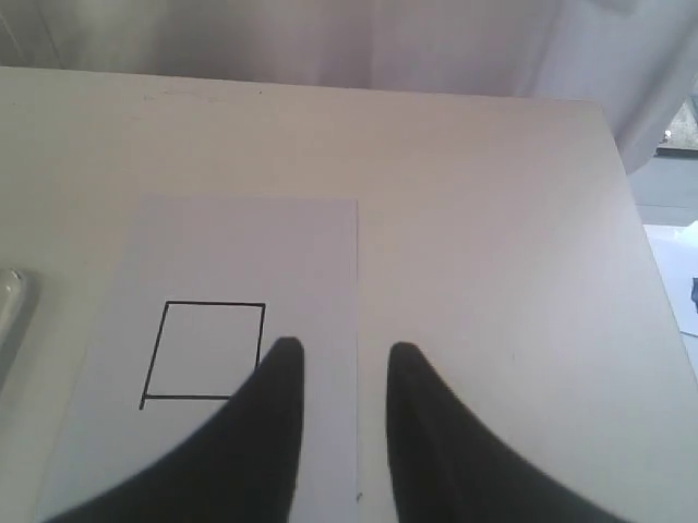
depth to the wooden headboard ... no wooden headboard in view
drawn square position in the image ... x=207, y=349
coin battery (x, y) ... coin battery not visible
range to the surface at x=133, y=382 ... 42.8 centimeters
